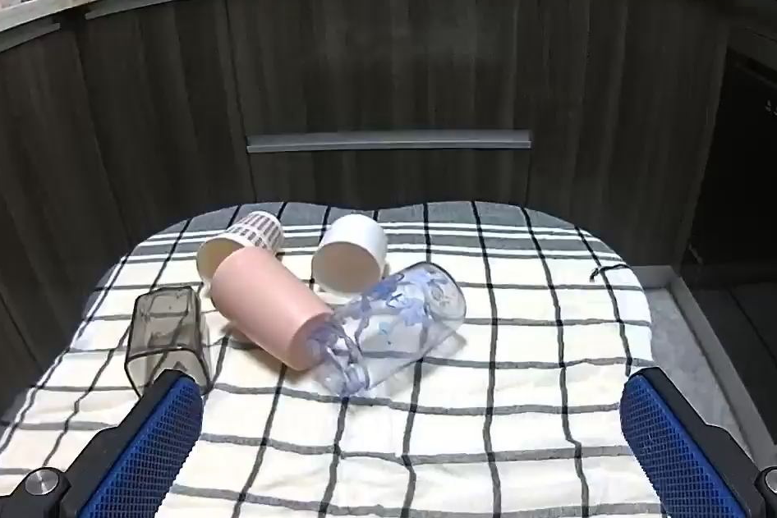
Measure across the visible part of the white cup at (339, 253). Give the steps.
Real size ≈ 6.8 cm
Opposite edges: (314, 252), (386, 255)
Size in the image = √((386 - 314)² + (255 - 252)²) = 72 px
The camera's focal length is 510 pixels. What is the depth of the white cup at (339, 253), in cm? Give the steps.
Depth = focal length · real size / size in the image = 510 · 6.8 / 72 = 48.2 cm
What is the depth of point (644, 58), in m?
0.895
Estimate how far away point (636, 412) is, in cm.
9.9
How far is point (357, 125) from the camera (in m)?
1.002
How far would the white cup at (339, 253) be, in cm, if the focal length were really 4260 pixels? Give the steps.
Depth = focal length · real size / size in the image = 4260 · 6.8 / 72 = 402.3 cm
